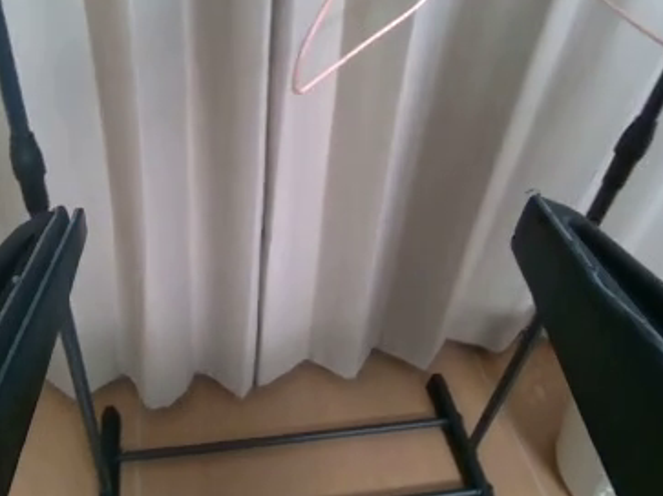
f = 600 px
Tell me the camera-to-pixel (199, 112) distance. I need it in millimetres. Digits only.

938

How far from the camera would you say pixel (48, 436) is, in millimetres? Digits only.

1256

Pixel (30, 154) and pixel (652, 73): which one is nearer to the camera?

pixel (30, 154)

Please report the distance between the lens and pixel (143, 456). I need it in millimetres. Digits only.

1249

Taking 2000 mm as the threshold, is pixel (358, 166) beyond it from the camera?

no

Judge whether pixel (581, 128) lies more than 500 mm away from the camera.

yes

